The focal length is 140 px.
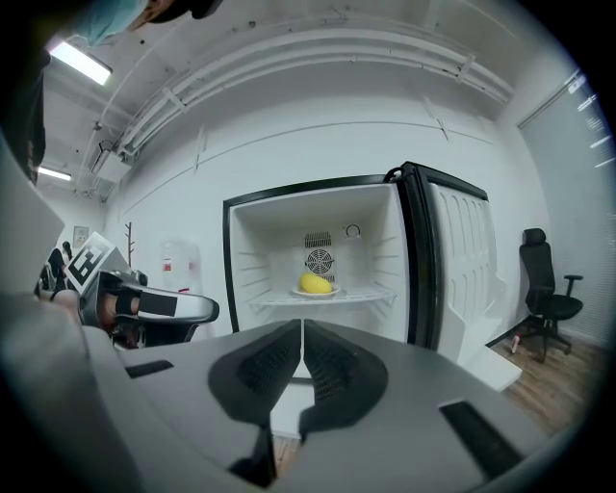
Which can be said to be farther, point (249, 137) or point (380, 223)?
point (249, 137)

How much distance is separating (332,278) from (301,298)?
0.171 m

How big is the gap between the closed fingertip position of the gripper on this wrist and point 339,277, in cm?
38.3

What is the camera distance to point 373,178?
0.870 ft

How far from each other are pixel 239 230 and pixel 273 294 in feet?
0.737

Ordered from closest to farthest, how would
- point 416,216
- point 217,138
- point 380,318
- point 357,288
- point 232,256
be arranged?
point 416,216
point 232,256
point 380,318
point 357,288
point 217,138

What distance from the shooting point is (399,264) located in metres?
0.265

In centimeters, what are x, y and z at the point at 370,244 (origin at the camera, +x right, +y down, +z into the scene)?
(21.0, -0.8, 43.9)

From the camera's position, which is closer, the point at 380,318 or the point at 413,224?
the point at 413,224

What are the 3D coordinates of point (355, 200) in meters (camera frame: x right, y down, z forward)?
(0.119, -0.106, 0.317)

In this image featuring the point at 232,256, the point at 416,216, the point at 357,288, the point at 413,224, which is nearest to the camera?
the point at 416,216

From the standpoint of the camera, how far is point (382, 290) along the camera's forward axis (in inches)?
13.65

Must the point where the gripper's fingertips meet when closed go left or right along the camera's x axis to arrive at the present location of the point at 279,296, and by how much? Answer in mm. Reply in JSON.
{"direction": "left", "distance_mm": 62}

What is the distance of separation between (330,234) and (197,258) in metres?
1.176

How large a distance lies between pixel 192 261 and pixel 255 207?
1.182 m

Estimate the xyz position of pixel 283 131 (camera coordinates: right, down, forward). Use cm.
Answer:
(-17.2, -97.4, 103.9)

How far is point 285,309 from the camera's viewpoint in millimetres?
489

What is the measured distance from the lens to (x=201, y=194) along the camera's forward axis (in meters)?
1.134

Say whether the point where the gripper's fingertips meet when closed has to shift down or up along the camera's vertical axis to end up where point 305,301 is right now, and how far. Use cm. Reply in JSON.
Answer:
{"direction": "down", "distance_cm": 6.8}

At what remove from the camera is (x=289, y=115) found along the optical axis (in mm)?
1053

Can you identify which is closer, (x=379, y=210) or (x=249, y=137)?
(x=379, y=210)

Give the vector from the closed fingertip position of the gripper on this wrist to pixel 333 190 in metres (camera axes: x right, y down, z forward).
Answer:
(0.066, -0.166, 0.171)

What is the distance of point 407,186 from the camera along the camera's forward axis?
22.6 cm

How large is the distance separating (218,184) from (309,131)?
0.888 m

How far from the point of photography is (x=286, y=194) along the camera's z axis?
29.5cm

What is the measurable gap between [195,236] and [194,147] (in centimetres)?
108.7

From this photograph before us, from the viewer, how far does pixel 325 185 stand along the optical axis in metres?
0.280
